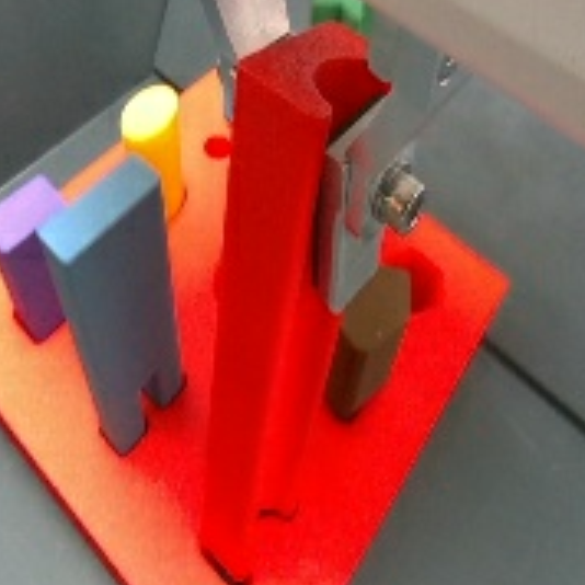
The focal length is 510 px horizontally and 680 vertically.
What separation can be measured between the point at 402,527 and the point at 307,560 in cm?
8.3

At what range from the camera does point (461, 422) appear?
1.028ft

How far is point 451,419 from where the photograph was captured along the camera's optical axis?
0.313 m

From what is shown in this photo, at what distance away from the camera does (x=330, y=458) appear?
0.783 feet

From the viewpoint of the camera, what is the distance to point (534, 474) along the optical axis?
11.85 inches

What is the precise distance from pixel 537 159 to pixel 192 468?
0.817ft

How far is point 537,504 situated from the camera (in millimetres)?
292

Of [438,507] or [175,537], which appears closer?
[175,537]

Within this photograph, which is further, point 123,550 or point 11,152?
point 11,152

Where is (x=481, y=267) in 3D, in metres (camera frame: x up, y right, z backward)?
(0.011, 0.112, -0.307)

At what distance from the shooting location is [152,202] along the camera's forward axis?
17.3 centimetres

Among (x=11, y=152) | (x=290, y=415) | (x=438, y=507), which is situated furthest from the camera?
(x=11, y=152)

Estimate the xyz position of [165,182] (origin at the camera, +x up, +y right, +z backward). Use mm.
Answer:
(45, -70, -284)

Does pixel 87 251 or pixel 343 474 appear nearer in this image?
pixel 87 251

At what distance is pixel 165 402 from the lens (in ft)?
0.789

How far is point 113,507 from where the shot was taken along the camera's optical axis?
21.8 centimetres

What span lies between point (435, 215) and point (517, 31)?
11.70 inches

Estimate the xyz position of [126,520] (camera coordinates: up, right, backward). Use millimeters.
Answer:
(-74, -72, -216)

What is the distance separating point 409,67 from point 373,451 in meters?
0.164

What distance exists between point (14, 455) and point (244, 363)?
184 millimetres

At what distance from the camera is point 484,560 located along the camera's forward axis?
273 mm

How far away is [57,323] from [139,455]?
0.232 ft

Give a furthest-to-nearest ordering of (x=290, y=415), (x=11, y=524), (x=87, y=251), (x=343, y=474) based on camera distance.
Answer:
(x=11, y=524) > (x=343, y=474) > (x=290, y=415) > (x=87, y=251)
